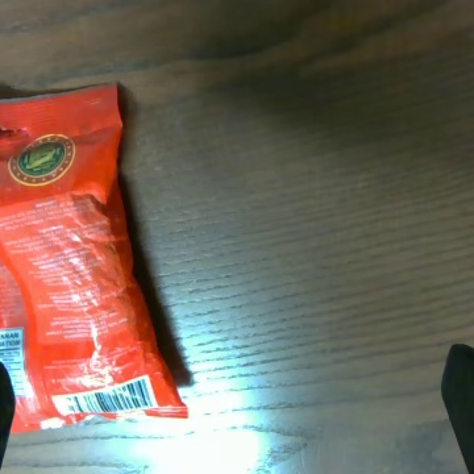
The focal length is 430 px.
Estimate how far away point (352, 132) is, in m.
0.199
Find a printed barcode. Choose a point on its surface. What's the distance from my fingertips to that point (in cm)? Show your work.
Where the fingertips would meet: at (216, 391), depth ≈ 9.5 cm
Printed barcode: at (125, 396), depth ≈ 19.2 cm
Ahead = object depth - fingertip depth = 19.2 - 9.5 = 9.7 cm
Right of the fingertips ≈ -4.1 cm
Down from the fingertips ≈ 3.8 cm
Total distance = √(ahead² + right² + down²) = √(9.7² + (-4.1)² + 3.8²) = 11.2 cm
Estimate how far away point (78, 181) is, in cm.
17.7
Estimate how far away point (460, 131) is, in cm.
19.7
